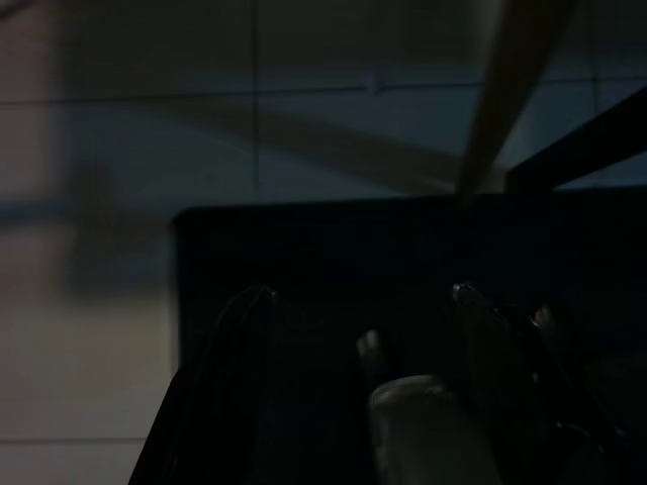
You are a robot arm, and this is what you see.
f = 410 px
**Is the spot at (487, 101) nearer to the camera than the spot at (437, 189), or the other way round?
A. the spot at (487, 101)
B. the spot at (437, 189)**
A

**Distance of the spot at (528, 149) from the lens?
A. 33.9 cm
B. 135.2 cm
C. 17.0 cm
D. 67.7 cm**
D

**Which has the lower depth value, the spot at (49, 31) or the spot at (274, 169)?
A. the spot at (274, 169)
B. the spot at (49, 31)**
A

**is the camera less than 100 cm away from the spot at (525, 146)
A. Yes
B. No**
A

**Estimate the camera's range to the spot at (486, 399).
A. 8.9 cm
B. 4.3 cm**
A

